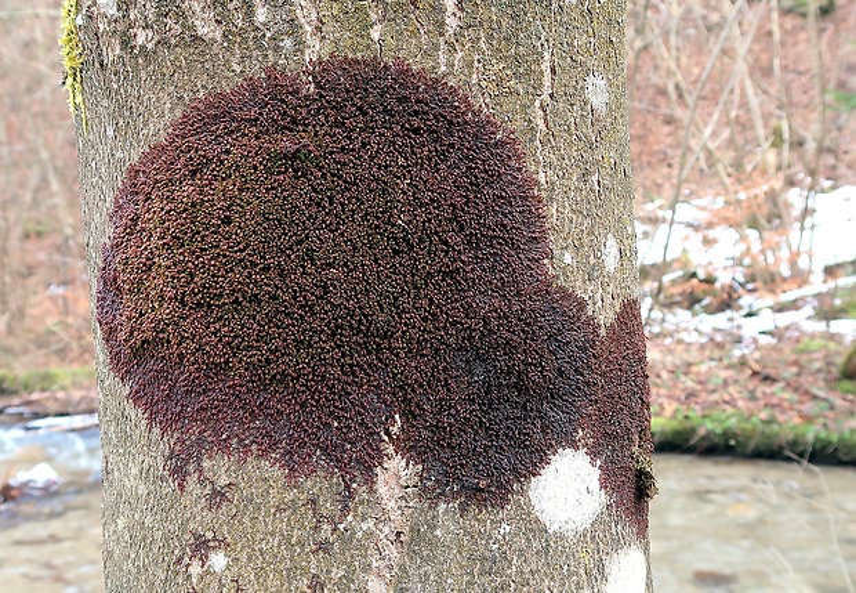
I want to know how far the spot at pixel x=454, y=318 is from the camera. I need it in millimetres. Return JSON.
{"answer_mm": 492}
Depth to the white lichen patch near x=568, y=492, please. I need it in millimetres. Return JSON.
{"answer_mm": 506}
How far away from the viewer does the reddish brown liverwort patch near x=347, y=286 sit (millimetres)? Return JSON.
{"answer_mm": 486}
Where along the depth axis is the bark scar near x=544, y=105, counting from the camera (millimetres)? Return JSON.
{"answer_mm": 502}
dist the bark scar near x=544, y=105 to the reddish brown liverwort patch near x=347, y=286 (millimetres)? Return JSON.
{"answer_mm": 112}
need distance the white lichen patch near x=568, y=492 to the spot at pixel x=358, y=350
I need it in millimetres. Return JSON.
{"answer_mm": 108}
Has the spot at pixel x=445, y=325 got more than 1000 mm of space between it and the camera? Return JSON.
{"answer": false}
